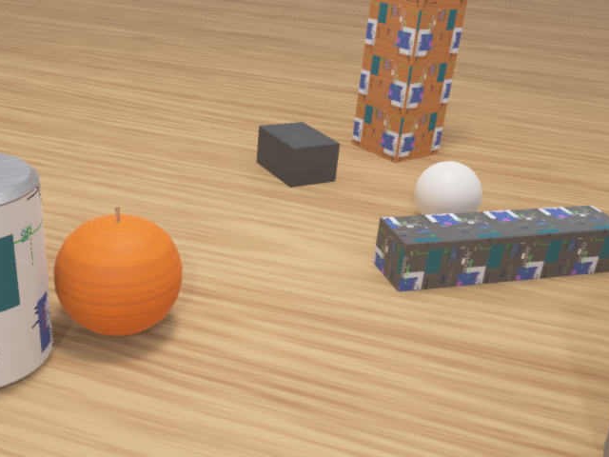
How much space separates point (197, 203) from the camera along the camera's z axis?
0.581 meters

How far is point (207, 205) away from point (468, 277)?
0.230 meters

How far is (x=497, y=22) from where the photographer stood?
1875mm

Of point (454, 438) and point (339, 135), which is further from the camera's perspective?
point (339, 135)

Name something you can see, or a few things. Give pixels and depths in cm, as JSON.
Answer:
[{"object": "box", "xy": [497, 247], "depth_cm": 48.6}, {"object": "ball", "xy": [448, 189], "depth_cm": 55.1}, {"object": "block", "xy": [297, 153], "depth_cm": 62.0}]

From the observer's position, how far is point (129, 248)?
0.364m

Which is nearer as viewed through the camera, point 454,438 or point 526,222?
point 454,438

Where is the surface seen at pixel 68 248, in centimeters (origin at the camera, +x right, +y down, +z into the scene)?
(-13.3, 1.1, 36.8)

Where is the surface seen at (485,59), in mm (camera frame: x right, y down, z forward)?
(362, -337, 1339)

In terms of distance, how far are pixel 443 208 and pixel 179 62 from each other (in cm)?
66.3

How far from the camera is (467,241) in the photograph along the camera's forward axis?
47.5cm

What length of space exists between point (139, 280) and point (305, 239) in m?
0.199

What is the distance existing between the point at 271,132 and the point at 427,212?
0.180 metres

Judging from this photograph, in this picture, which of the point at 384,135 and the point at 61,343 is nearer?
the point at 61,343

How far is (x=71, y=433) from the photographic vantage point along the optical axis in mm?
320

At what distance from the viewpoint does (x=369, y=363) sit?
39.7 cm

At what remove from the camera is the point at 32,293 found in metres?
0.336

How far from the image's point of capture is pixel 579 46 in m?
1.604
